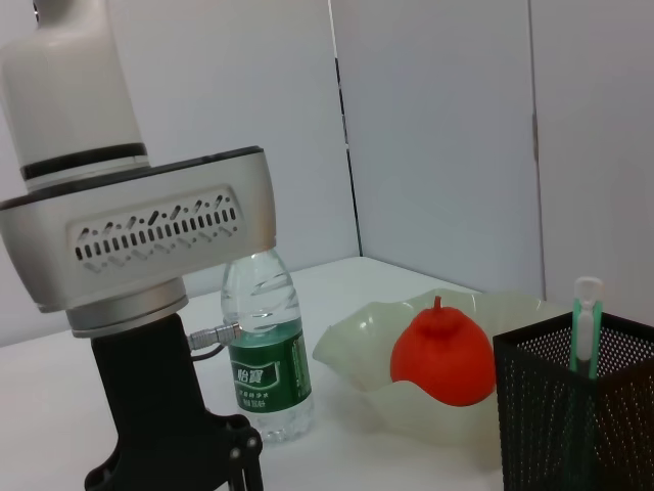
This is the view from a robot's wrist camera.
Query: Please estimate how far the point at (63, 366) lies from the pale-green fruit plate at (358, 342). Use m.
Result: 0.358 m
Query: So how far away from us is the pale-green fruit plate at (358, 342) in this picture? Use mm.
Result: 560 mm
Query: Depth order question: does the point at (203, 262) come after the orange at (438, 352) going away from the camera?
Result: No
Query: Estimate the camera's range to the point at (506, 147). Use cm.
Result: 66.7 cm
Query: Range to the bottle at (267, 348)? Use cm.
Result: 45.9 cm
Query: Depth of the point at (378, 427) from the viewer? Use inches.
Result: 19.0 in
